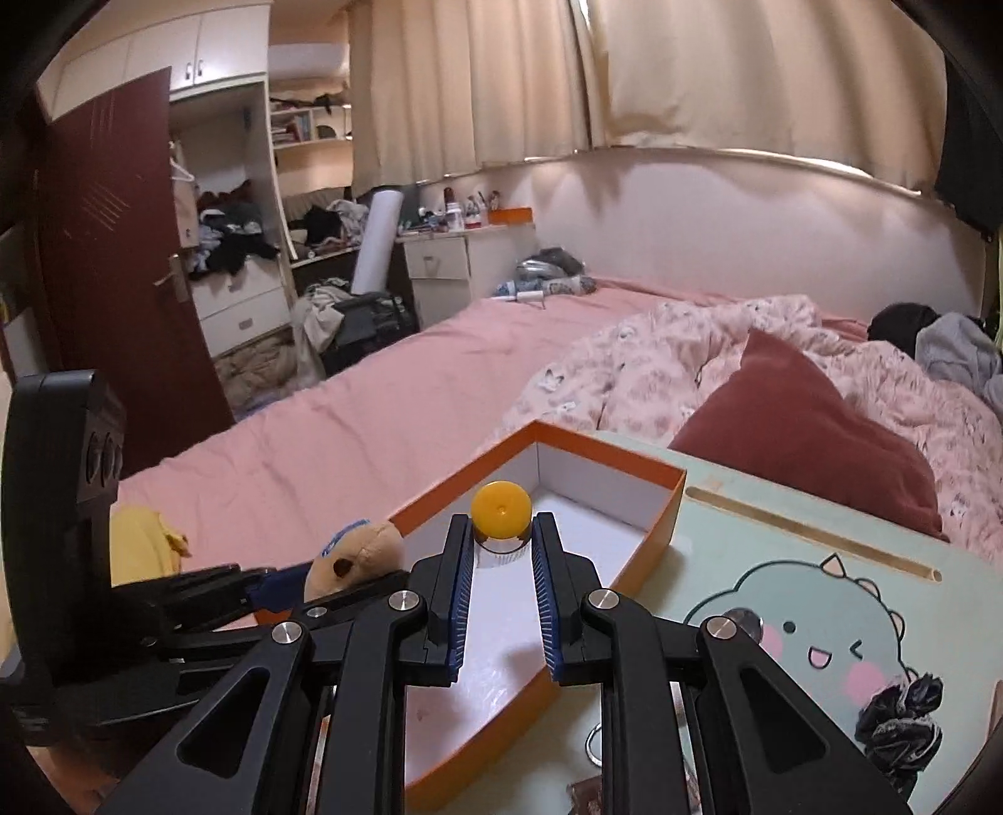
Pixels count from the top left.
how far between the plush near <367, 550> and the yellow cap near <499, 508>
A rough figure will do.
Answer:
2 inches
